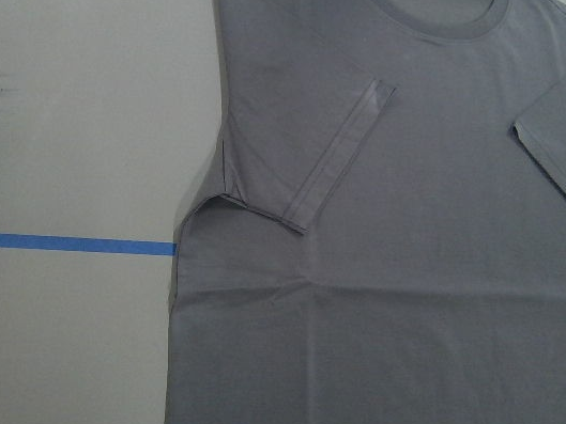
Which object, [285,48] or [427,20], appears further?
[427,20]

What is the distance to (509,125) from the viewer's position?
497 mm

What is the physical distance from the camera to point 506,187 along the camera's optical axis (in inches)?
18.70

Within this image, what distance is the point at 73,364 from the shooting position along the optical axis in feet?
1.121

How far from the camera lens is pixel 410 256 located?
1.409 ft

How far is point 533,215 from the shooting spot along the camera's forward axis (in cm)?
47.4

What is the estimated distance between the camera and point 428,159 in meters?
0.461

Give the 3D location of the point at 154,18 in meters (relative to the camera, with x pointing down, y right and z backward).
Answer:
(-0.169, -0.112, -0.427)

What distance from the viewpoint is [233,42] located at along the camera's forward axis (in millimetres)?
440

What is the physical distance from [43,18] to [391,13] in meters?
0.322

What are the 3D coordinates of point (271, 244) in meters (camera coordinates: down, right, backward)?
(0.026, -0.010, -0.400)

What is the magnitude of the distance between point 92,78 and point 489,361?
0.403m

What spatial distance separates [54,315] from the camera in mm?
346

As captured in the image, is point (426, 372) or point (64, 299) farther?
point (426, 372)

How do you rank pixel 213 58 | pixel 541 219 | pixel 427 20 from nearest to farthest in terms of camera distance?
1. pixel 213 58
2. pixel 541 219
3. pixel 427 20

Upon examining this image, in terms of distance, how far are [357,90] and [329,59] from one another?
0.040 m

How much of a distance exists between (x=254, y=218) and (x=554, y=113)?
338 mm

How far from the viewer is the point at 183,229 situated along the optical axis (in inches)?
15.18

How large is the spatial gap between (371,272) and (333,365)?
82mm

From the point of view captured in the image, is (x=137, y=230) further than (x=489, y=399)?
No

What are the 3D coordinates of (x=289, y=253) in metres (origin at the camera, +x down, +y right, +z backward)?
(0.034, 0.005, -0.402)

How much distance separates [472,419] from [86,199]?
0.350 m

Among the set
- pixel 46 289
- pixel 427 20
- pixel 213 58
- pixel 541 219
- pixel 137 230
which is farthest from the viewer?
pixel 427 20
